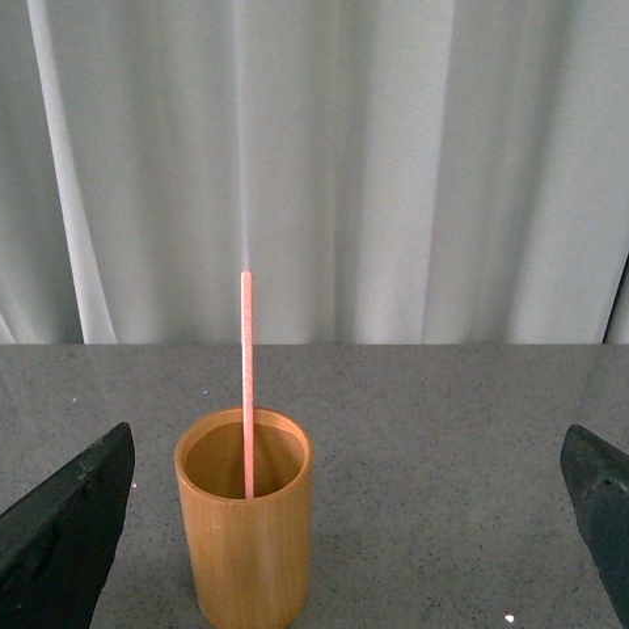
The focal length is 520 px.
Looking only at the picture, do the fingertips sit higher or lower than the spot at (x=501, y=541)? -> The fingertips are higher in the picture.
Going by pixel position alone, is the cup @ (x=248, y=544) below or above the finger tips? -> In the image, the cup @ (x=248, y=544) is below the finger tips.
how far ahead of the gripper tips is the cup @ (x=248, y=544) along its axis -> Something like 115 mm.
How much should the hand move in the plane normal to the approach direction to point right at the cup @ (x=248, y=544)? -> Shift 34 mm left and 187 mm down.
